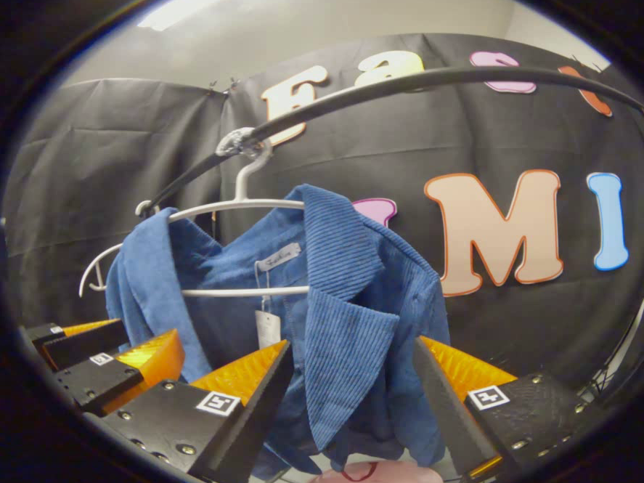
**Is the separation between the shirt @ (348, 299) and the camera under 10 centimeters?
A. Yes B. No**
B

**Tell me the distance from the camera to the point at (353, 312).
A. 143 centimeters B. 35 centimeters C. 71 centimeters D. 17 centimeters**
D

**I need to know which of the point at (223, 291) and the point at (377, 341) is farther from the camera.
A. the point at (223, 291) B. the point at (377, 341)**
A

**Which is nearer to us in this shot, the rail @ (428, 78) or the point at (190, 366)?
A. the point at (190, 366) B. the rail @ (428, 78)**
B

**Is the point at (340, 245) more in the foreground than the point at (411, 225)?
A. Yes B. No**
A

**Guess how far the point at (345, 348) is from the lens.
A. 63 centimeters B. 17 centimeters C. 121 centimeters D. 33 centimeters**
B

**distance the shirt @ (348, 299) and the rail @ (428, 78)
A. 11 centimeters B. 21 centimeters**
B

**What's the length of the vector from the point at (190, 366) to the point at (223, 291)?
A. 20 centimeters B. 10 centimeters**
B

